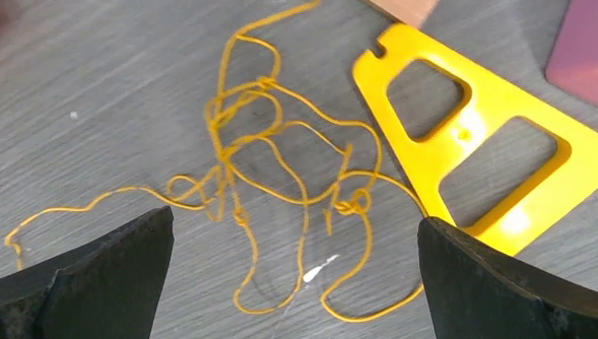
> Taking depth into account, what's the distance between point <400, 54> and point <339, 168> (centimetres)? Just the number.
6.7
> Please estimate how far point <557, 153> lies from point <211, 284>. Use centimetres. Just the number.
20.0
> In this image, is point <215, 307> over 60 centimeters away from the camera? Answer yes or no.
No
> Depth reading at point <557, 153> (centimetres)? Just the number.
21.7
> How far does point <211, 284> lie from the point of view of this shot (centimetres)? Just the number.
25.8
> Could you check which is nearer to the camera, point <340, 316> or point <400, 54>?
point <400, 54>
> What's the distance from my viewpoint to point <339, 168> (centimetres)? Just the number.
23.6
